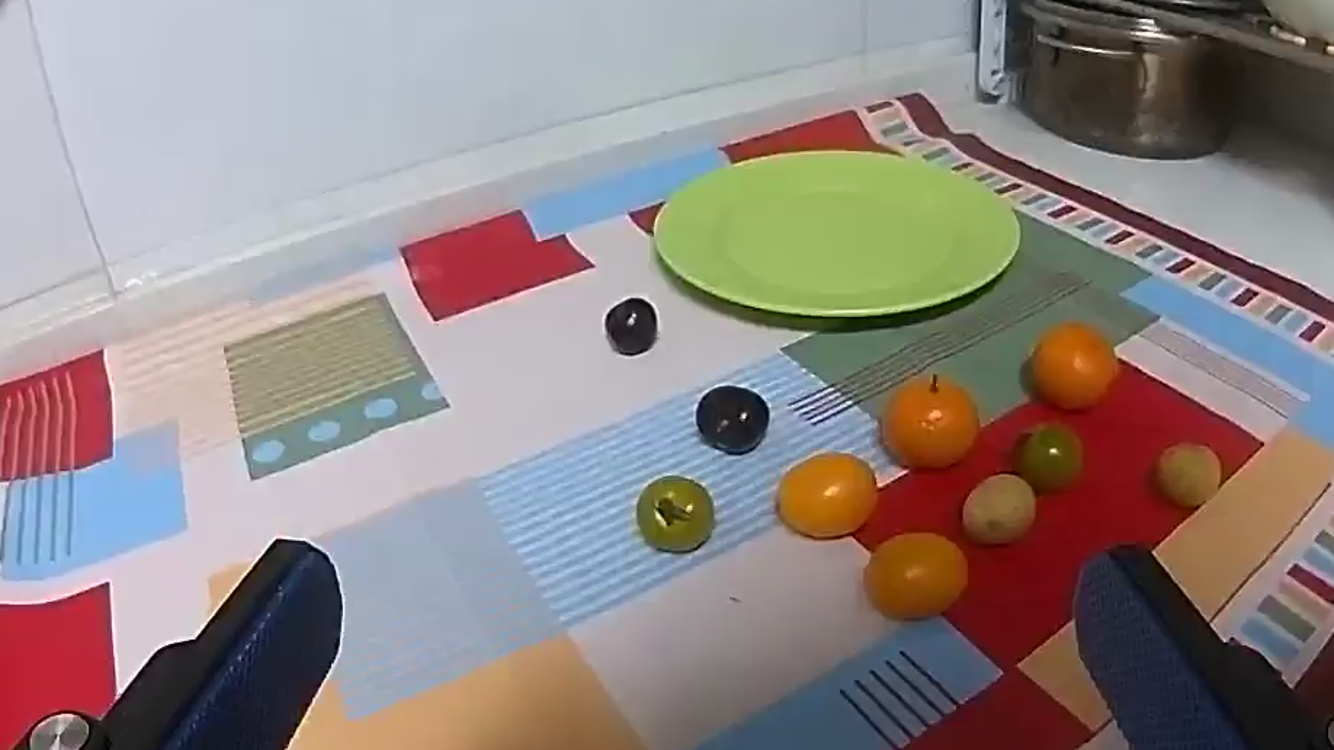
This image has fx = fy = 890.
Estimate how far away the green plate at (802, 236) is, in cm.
53.2
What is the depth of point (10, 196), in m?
0.411
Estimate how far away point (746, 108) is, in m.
0.657
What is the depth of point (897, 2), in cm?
71.2
